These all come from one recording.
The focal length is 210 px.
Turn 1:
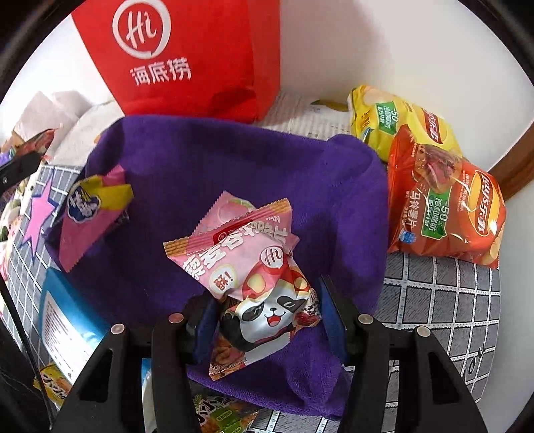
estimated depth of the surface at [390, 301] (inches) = 5.8
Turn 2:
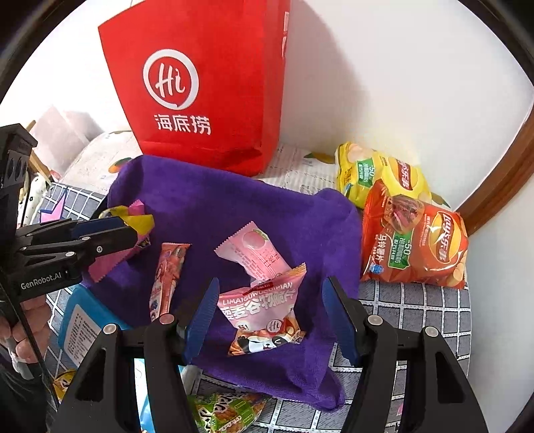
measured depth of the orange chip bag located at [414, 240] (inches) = 7.8
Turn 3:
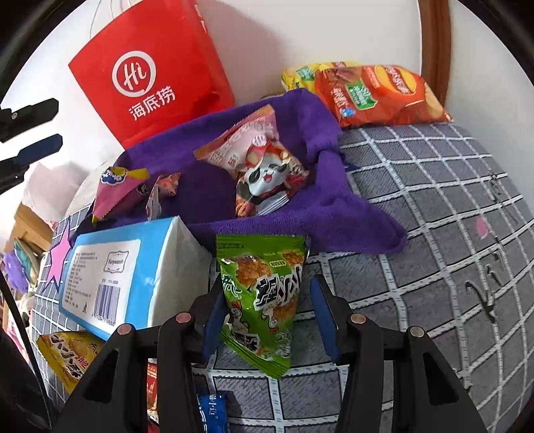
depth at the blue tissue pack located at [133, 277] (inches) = 3.8
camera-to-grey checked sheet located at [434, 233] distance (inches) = 4.9
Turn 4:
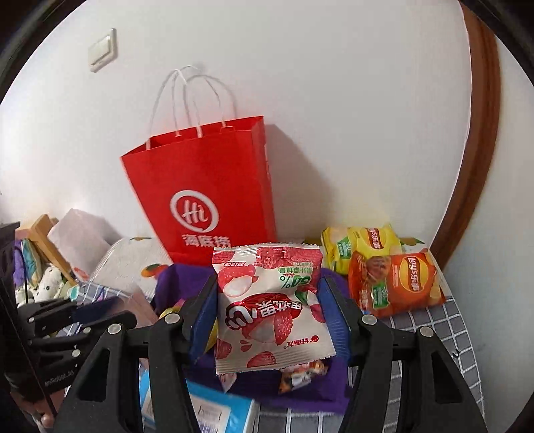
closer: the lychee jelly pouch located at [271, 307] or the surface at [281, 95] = lychee jelly pouch located at [271, 307]
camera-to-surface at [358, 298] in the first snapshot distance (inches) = 4.6
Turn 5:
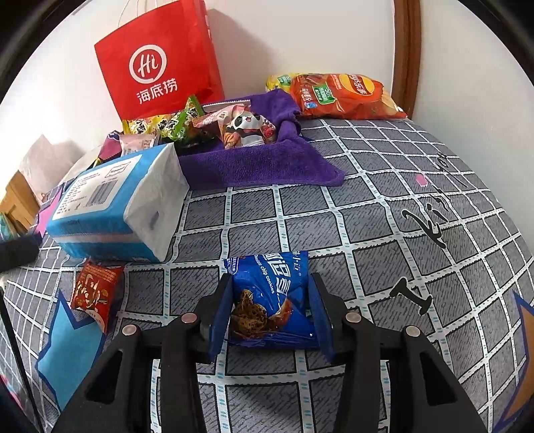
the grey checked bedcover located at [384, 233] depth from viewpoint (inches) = 5.4
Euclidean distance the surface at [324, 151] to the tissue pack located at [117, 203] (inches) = 8.2
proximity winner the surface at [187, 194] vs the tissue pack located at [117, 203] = tissue pack located at [117, 203]
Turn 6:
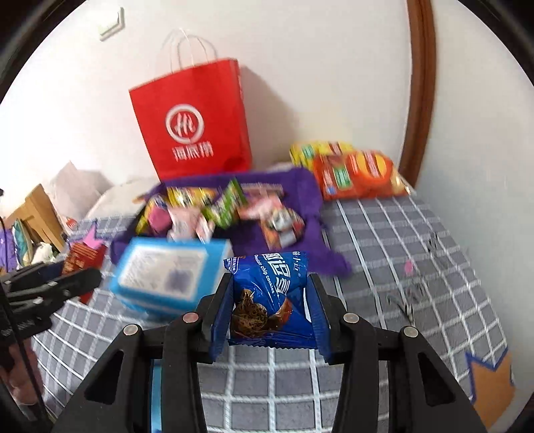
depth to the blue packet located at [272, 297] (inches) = 4.1
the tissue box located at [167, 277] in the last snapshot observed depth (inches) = 7.9
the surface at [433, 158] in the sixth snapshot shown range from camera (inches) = 16.4
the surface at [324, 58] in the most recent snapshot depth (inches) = 13.8
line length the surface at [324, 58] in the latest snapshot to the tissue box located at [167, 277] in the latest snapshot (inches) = 21.0
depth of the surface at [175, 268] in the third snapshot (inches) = 4.3
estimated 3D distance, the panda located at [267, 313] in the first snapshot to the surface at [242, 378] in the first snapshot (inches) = 2.7
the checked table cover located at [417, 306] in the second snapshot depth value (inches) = 8.0
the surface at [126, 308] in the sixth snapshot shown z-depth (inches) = 9.0
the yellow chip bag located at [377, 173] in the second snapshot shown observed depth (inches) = 9.7
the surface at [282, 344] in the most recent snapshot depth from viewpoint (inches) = 3.8
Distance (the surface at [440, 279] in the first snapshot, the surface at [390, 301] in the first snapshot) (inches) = 2.7
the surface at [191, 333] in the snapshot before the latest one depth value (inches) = 2.7
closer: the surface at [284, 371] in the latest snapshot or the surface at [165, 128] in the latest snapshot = surface at [284, 371] in the latest snapshot
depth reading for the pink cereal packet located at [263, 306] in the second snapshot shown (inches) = 5.8
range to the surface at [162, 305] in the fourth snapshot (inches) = 12.7
